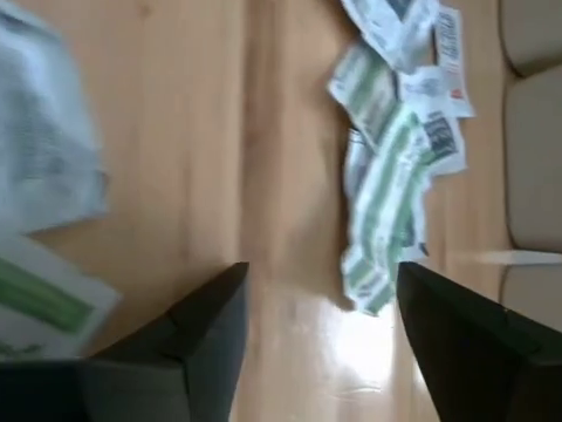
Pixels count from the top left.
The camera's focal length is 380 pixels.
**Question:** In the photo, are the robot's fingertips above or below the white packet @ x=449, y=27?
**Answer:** below

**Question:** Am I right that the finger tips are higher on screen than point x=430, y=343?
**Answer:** yes

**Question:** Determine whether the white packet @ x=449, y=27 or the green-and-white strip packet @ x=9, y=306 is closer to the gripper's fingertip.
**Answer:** green-and-white strip packet

